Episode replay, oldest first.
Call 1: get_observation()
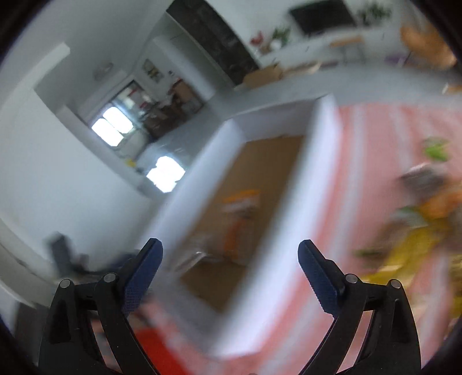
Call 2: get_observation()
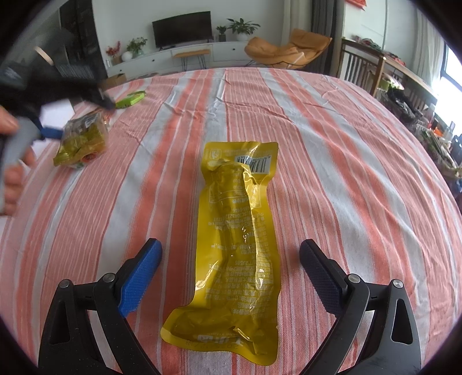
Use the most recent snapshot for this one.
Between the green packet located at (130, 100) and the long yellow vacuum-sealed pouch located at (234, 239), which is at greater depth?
The green packet is the farther one.
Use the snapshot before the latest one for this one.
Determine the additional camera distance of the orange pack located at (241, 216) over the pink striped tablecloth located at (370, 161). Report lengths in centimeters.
It's 10.9 centimetres deeper.
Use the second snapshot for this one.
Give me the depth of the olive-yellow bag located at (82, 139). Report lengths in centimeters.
About 13.6 centimetres.
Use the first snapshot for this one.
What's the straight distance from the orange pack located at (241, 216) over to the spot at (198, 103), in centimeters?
They're about 401.1 centimetres apart.
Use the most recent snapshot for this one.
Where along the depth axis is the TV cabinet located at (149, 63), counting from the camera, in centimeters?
Close to 188.6 centimetres.
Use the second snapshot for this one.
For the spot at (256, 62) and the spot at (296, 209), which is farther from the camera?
The spot at (256, 62), I'd say.
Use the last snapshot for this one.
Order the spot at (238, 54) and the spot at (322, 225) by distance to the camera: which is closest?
The spot at (322, 225) is closest.
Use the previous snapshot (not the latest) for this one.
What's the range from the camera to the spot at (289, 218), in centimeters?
It's roughly 19.9 centimetres from the lens.
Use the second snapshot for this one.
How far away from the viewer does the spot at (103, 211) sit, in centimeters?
13.4 centimetres.
